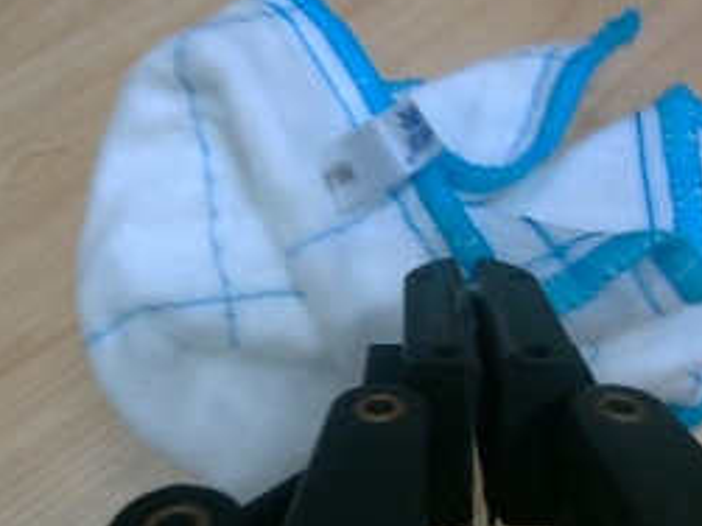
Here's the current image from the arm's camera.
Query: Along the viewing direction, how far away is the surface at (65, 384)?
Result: about 0.160 m
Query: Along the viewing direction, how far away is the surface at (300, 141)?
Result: about 0.136 m
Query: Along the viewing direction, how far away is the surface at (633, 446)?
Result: about 0.062 m
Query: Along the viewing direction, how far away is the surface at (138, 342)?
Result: about 0.127 m
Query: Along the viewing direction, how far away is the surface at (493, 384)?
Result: about 0.083 m
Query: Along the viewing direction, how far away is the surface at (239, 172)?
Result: about 0.138 m
